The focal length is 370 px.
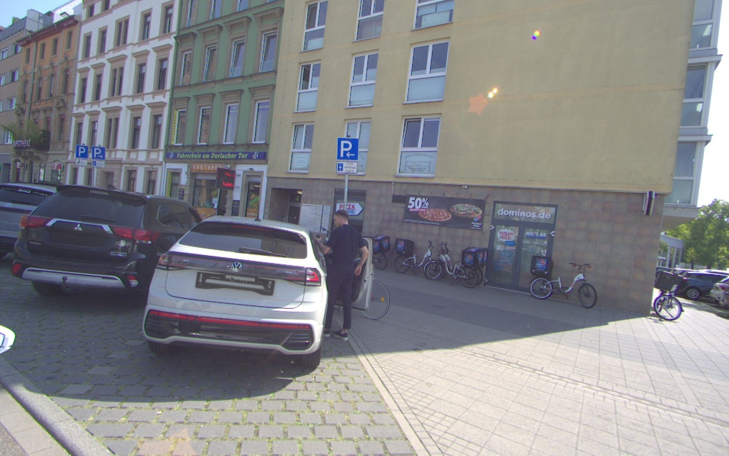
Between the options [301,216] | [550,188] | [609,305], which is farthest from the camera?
[301,216]

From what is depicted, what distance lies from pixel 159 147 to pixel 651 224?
82.7 ft

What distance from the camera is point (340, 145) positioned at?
7.07 meters

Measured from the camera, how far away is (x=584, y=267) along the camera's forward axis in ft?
36.5

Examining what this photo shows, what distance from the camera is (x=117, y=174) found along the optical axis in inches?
1020

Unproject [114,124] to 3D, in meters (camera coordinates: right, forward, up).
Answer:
(-17.93, 26.67, 7.82)

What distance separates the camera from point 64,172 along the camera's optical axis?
30.7 metres

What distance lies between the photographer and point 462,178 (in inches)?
515

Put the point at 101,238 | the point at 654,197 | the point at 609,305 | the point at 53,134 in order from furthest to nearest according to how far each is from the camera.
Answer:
the point at 53,134
the point at 609,305
the point at 654,197
the point at 101,238

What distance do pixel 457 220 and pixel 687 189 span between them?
331 inches

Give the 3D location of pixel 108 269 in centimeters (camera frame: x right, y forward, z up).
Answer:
(-336, 488, -39)

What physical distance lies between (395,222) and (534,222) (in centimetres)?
494

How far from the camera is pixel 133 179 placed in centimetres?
2543

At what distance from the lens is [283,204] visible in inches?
745

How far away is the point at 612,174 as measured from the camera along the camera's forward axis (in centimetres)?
1077

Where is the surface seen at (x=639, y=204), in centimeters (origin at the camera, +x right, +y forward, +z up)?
(766, 1050, 91)

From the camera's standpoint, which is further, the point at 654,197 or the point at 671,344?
the point at 654,197

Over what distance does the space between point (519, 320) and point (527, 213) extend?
5077mm

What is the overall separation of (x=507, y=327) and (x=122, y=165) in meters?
27.8

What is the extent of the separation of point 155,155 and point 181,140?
2092 millimetres

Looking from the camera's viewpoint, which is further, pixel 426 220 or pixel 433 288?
pixel 426 220

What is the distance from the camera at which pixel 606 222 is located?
10.9 meters

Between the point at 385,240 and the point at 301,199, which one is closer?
the point at 385,240
